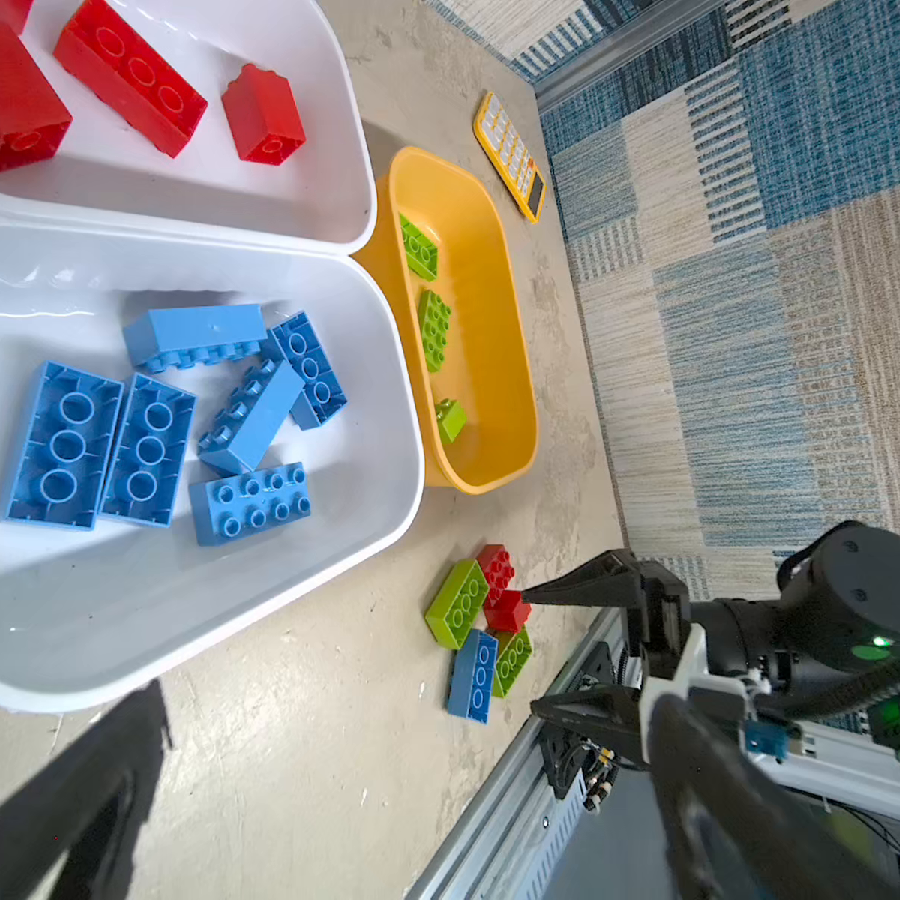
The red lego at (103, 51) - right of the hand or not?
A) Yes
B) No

B

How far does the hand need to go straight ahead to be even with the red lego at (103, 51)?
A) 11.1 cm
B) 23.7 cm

B

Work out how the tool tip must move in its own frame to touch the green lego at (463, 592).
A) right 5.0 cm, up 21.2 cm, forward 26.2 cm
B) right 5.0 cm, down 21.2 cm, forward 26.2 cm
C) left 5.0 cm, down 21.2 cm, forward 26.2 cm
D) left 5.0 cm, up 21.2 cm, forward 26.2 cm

B

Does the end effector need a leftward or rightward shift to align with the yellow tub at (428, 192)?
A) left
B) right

B

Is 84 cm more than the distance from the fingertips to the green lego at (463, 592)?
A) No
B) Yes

B

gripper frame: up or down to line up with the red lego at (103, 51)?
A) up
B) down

A

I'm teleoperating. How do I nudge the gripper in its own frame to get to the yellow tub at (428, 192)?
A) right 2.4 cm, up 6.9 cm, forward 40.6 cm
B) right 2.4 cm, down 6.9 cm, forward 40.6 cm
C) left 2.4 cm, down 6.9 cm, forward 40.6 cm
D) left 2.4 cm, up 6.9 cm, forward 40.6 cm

A

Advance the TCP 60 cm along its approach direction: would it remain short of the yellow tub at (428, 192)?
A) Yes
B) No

B

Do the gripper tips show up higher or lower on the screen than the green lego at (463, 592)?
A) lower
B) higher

A

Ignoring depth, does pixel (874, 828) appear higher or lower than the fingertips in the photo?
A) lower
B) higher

A

